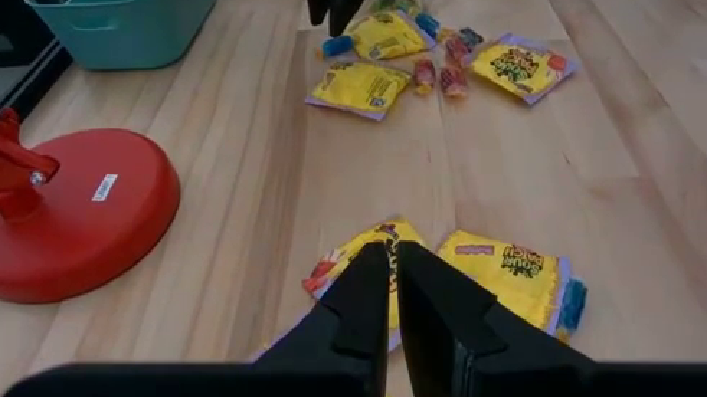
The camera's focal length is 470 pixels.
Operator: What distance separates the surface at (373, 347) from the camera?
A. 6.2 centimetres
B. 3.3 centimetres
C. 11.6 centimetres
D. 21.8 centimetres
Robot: A.
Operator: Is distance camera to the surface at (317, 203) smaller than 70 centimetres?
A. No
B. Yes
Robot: B.
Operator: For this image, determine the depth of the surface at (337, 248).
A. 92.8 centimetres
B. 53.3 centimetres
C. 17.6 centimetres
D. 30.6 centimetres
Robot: D.
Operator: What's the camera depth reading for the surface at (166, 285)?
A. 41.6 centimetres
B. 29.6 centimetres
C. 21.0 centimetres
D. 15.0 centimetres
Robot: B.
